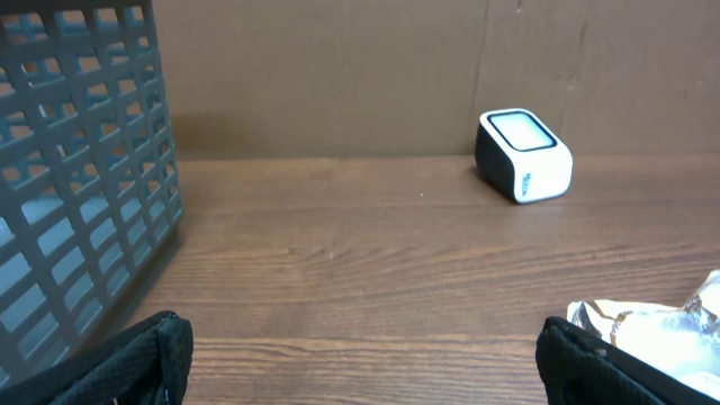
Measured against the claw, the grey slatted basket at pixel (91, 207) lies left.
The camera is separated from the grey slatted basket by ten inches.
